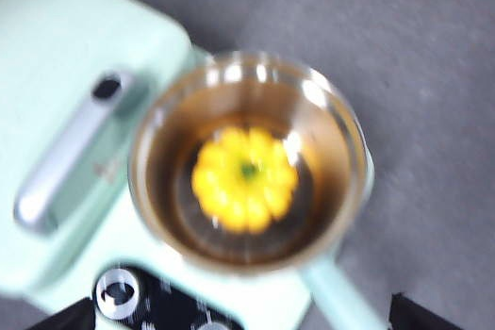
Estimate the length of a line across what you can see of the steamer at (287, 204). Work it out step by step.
Actual span ≈ 13.2 cm
Edge pixels: (243, 281), (347, 102)
Span in pixels = √((347 - 243)² + (281 - 102)²) = 207 px
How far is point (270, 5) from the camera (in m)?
0.441
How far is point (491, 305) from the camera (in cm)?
40.1
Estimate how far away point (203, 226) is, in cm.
31.3
